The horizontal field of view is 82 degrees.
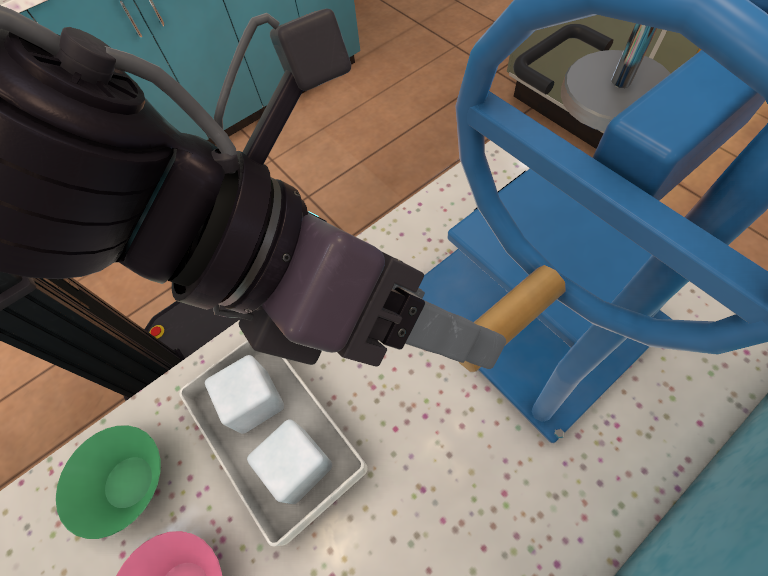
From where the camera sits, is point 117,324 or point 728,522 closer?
point 728,522

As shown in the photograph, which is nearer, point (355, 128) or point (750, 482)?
point (750, 482)

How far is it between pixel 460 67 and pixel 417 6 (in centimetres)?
61.1

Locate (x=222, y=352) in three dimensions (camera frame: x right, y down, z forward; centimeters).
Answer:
(-26.4, 10.6, 72.6)

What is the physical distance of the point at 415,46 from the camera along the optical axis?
242.6 centimetres

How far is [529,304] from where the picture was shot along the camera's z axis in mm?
302

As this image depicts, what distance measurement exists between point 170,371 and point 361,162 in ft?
5.03

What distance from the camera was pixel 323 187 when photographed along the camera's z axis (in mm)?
1995

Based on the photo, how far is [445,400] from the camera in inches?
26.11

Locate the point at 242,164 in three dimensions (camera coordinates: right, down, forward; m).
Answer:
(-0.056, -0.049, 0.177)

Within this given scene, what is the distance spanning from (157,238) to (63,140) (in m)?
0.05

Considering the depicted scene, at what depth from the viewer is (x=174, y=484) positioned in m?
0.64

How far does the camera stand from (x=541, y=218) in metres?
0.56

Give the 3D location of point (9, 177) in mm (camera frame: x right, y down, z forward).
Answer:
(-108, -32, 128)

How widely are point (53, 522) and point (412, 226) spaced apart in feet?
2.32

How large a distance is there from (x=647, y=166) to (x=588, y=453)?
50.7cm

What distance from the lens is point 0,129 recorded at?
121 mm

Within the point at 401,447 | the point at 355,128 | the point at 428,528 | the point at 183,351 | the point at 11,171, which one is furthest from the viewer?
the point at 355,128

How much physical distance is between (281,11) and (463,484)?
6.526ft

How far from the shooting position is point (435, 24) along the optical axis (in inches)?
98.71

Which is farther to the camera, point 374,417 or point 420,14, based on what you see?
point 420,14

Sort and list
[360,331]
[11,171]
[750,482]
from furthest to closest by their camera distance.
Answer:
[750,482] > [360,331] > [11,171]

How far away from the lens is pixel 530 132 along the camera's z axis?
259mm
